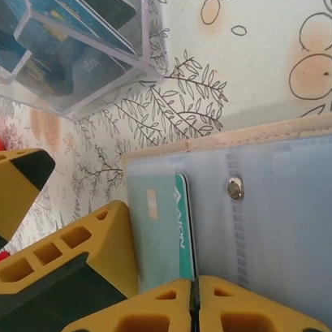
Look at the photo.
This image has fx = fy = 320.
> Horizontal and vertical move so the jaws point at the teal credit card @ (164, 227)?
Slide 0.011 m left and 0.002 m up.
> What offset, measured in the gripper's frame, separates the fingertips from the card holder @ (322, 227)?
0.029 m right, 0.030 m up and 0.009 m back to get there.
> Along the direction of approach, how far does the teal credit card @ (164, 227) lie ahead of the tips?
Approximately 0.030 m.
